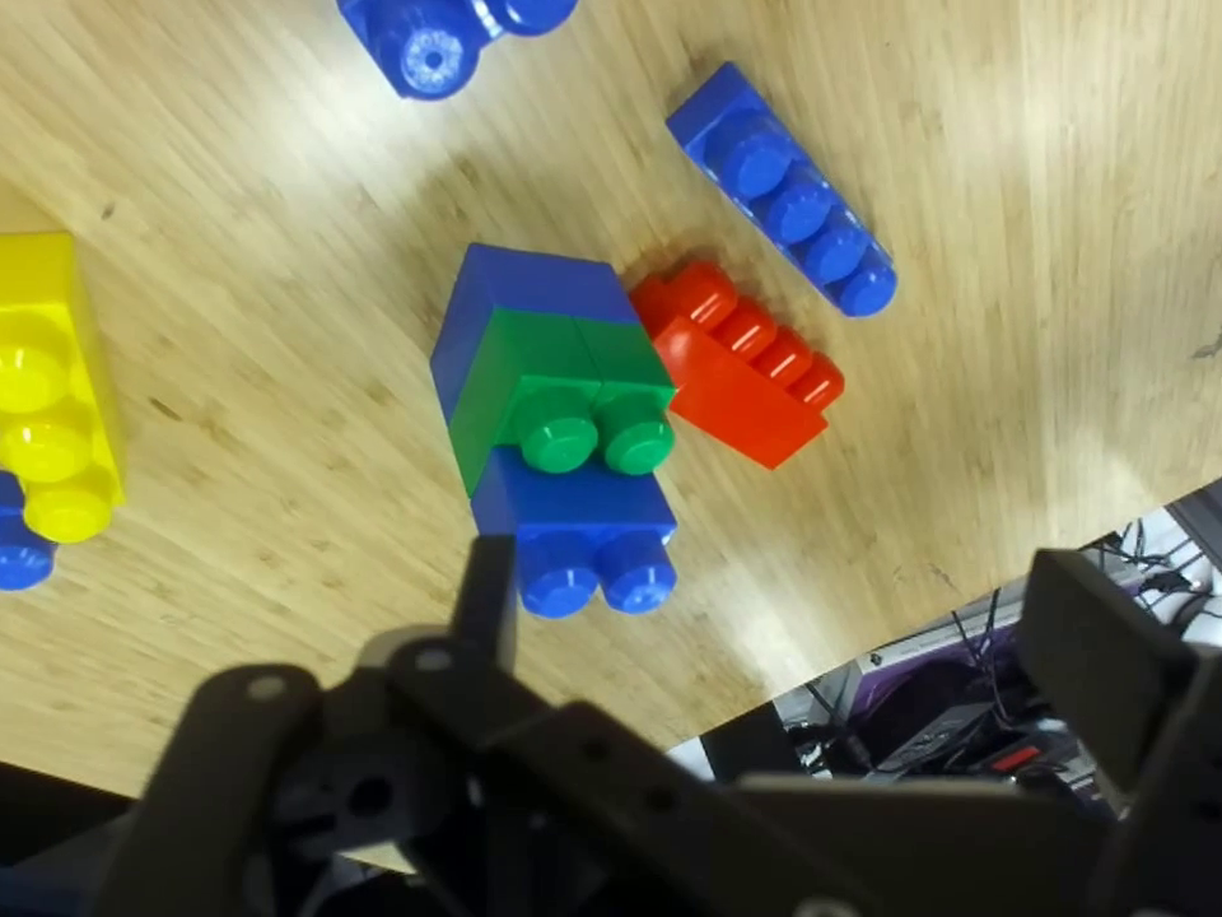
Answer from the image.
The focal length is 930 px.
### If the gripper drifted off the blue block @ 730,131 and ended up over the yellow brick @ 23,320, which way did it drift, right or left?
left

### Counting items across the picture from one side, which side, right or left, should you count from for the chunky blue studded plastic brick @ 588,517 to be counted after the yellow brick @ 23,320?
left

